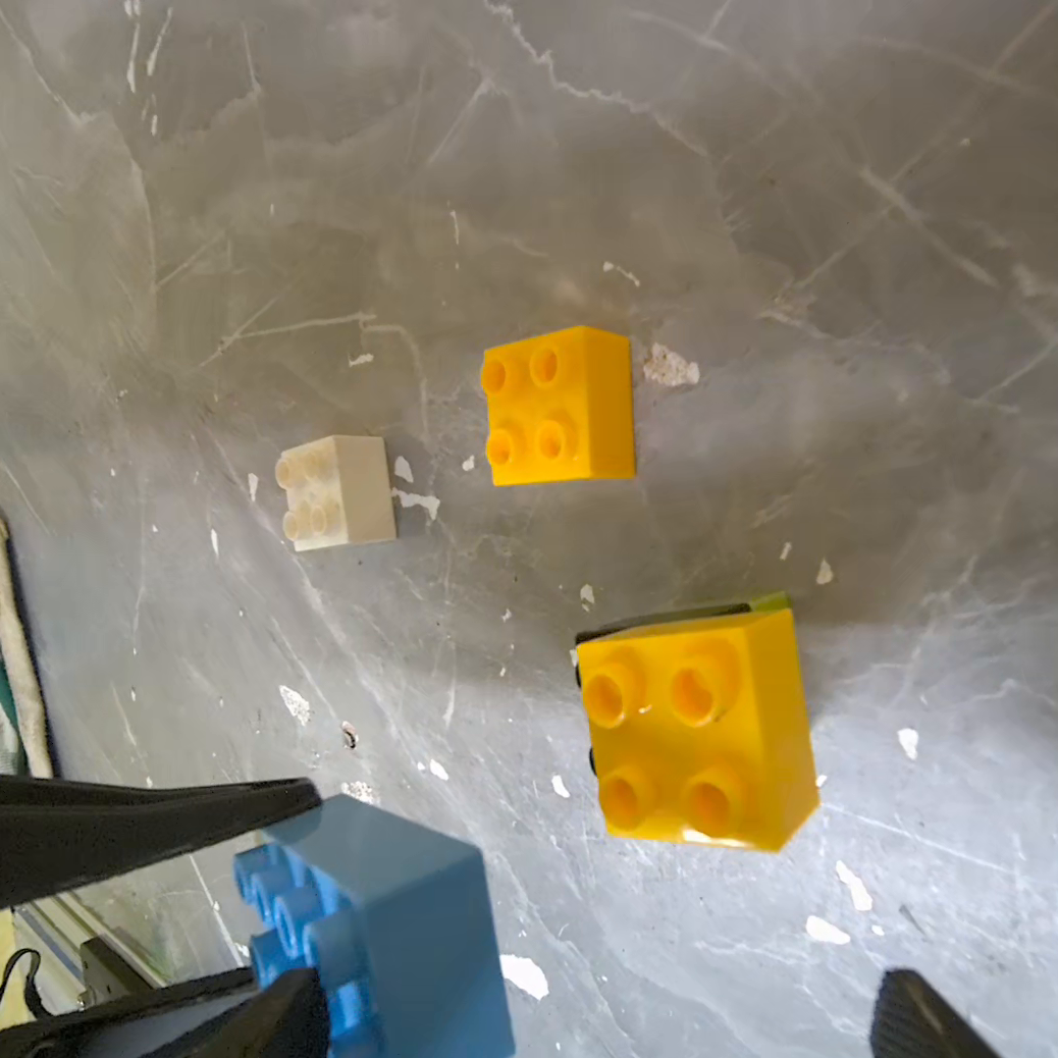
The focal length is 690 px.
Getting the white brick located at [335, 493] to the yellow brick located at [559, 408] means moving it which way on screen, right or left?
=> right
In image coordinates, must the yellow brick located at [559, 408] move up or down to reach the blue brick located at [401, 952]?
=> down
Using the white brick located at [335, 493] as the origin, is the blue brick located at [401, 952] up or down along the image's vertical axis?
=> down
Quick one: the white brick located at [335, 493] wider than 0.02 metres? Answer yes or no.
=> yes
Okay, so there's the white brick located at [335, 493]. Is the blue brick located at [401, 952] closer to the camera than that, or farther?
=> closer
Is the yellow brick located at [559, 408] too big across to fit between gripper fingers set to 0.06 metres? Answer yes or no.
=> no
